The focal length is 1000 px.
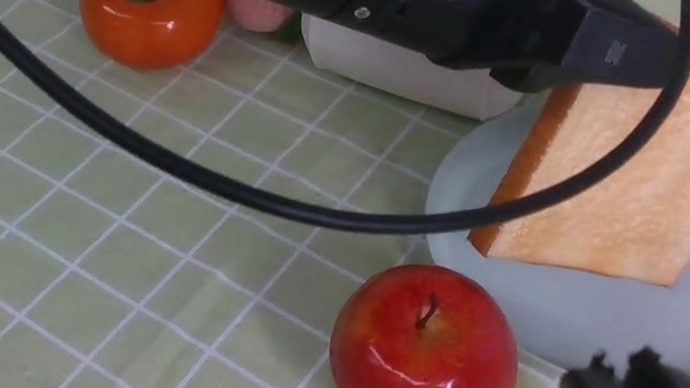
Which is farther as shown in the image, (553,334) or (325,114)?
(325,114)

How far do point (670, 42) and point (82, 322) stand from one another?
0.311m

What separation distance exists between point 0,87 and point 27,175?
8.7cm

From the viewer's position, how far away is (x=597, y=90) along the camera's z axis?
15.32 inches

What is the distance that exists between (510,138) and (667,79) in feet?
0.661

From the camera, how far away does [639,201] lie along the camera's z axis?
44.6 cm

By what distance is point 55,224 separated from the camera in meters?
0.556

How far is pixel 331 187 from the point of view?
57.3 centimetres

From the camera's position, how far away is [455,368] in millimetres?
414

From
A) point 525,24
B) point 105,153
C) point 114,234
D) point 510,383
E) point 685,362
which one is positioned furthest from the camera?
point 105,153

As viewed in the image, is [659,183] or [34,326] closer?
[659,183]

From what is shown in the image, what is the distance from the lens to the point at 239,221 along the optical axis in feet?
1.827

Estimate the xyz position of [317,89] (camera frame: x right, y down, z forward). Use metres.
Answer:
(-0.017, -0.065, 0.629)

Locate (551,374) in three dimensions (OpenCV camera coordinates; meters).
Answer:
(0.097, 0.086, 0.490)

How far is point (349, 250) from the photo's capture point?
0.542 metres

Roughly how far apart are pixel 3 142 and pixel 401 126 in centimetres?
24.4

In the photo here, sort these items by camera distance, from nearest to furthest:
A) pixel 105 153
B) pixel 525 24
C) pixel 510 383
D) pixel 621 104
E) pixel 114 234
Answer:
pixel 525 24
pixel 621 104
pixel 510 383
pixel 114 234
pixel 105 153

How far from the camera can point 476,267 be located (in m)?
0.531

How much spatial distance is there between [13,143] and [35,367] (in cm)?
16.9

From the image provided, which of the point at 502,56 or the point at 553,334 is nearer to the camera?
the point at 502,56

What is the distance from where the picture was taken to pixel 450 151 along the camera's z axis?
59.1 centimetres

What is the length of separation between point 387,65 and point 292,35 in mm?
107

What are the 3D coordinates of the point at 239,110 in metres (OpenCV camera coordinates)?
(-0.065, -0.052, 0.617)
